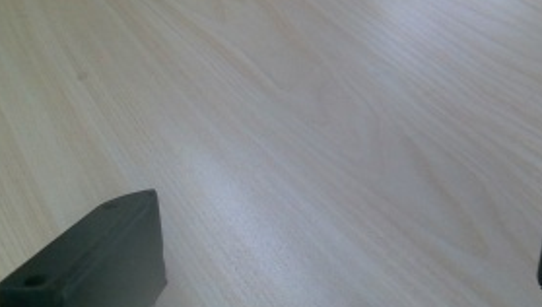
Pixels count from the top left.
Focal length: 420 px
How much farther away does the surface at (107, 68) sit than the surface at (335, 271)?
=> About 85 millimeters.
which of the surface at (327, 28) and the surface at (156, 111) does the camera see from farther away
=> The surface at (327, 28).
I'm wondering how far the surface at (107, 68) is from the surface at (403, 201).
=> About 174 millimeters.
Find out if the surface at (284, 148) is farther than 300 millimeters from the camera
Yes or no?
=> No.
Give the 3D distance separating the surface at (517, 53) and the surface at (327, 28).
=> About 111 millimeters.
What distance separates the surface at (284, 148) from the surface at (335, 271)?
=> About 65 millimeters.
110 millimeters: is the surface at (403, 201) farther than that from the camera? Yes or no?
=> Yes.
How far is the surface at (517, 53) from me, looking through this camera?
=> About 232 millimeters.
